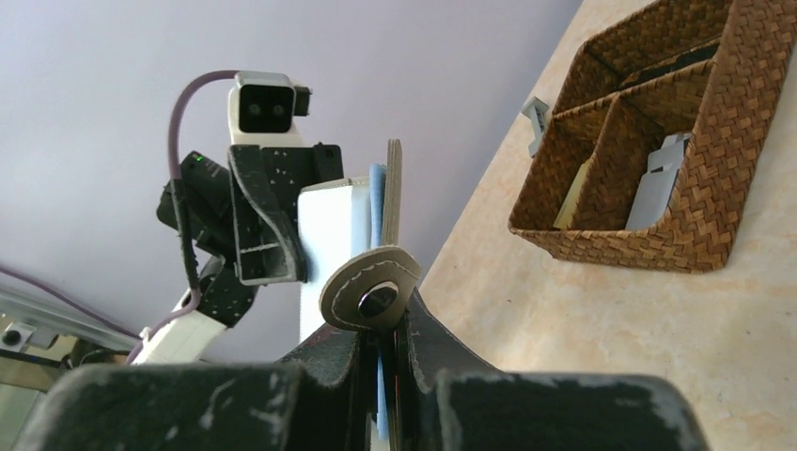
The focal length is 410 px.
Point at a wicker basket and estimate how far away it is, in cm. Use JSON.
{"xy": [637, 98], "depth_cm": 38.7}
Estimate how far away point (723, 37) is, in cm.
31.0
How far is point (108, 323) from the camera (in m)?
0.720
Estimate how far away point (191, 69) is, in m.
0.655
